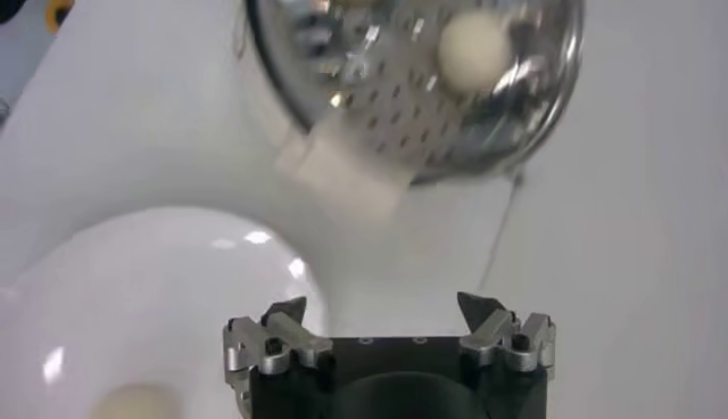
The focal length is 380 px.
camera range to the point at (432, 66):
14.1 inches
estimated depth of the steamer at (375, 125):
13.1 inches
which farther the point at (47, 323) or the point at (215, 84):
the point at (215, 84)
measured distance the point at (413, 196) to the point at (215, 84):
11.1 inches
the point at (427, 239) camera depth:
20.9 inches
the point at (197, 305) camera range:
15.8 inches
